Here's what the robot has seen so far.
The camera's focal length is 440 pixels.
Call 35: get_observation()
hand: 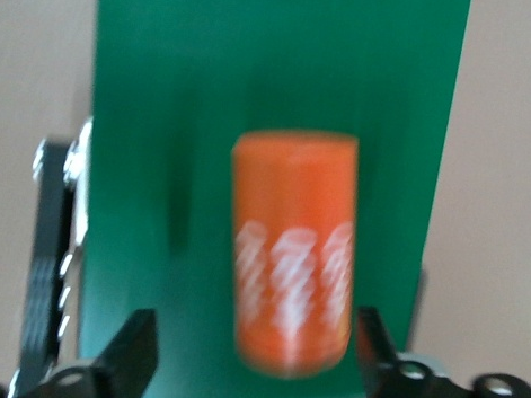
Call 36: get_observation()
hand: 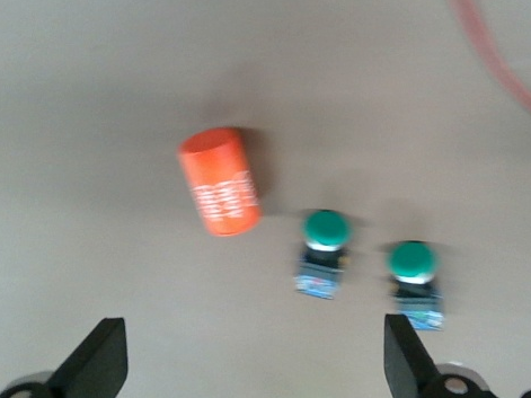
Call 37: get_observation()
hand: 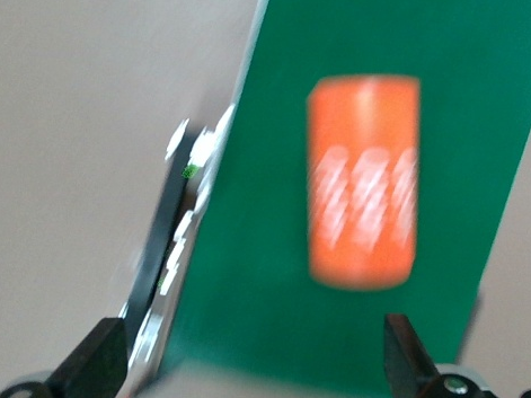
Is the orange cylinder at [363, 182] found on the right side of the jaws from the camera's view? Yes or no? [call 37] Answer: yes
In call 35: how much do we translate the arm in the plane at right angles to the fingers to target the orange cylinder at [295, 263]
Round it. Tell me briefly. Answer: 1 centimeter right and 3 centimeters up.
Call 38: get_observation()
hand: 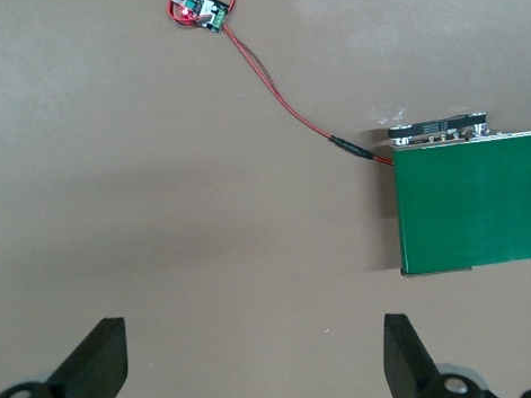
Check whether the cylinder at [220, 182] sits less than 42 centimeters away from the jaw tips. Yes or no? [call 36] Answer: yes
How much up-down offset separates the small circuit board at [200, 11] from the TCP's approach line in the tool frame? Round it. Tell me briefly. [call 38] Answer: Looks like 21 centimeters up.
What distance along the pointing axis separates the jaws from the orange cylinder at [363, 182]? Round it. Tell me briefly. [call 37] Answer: 4 centimeters or so.
